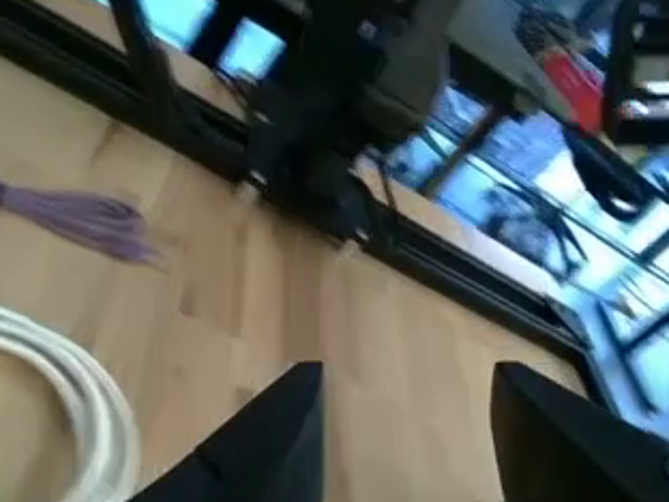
Input: Checking: how far is pixel (633, 314) from my camera right now?
Output: Approximately 373.1 cm.
Input: which is deeper pixel (365, 217) or pixel (663, 370)
Output: Pixel (663, 370).
Input: Compute the depth of pixel (605, 262) in camera coordinates.
Output: Approximately 384.5 cm.
Input: So how far away from us is pixel (311, 97) in this picture?
Output: Approximately 57.4 cm.
Input: Pixel (395, 125) — depth?
Output: Approximately 55.9 cm.
Input: Estimate the distance between the camera and pixel (172, 402).
Output: Approximately 38.5 cm.
Input: Determine the distance from pixel (395, 125) to pixel (365, 217).
Output: Approximately 10.7 cm.
